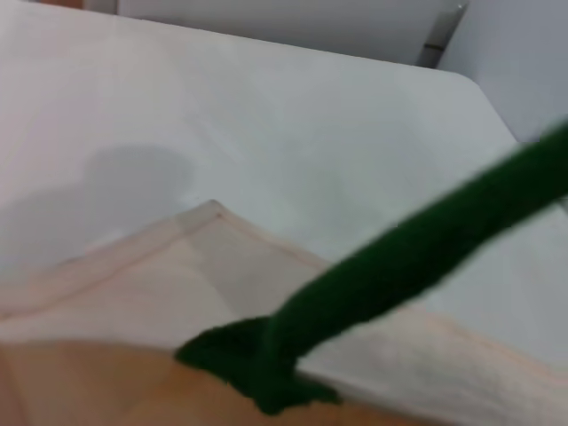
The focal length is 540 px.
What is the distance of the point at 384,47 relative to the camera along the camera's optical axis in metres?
0.719

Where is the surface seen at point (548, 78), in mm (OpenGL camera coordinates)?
(264, 139, -556)

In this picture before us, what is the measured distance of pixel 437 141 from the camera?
549mm

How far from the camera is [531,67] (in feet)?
1.909

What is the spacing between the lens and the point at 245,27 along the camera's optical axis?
0.633m

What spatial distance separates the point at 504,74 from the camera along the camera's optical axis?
0.626 meters

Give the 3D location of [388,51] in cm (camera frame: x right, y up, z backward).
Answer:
(13.2, 21.8, -72.6)

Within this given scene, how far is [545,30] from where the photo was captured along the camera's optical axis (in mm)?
567

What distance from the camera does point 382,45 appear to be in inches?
28.21

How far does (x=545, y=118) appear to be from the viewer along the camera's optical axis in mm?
555

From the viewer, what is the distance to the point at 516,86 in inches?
23.71

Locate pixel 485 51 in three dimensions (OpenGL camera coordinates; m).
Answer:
(0.240, 0.199, -0.666)
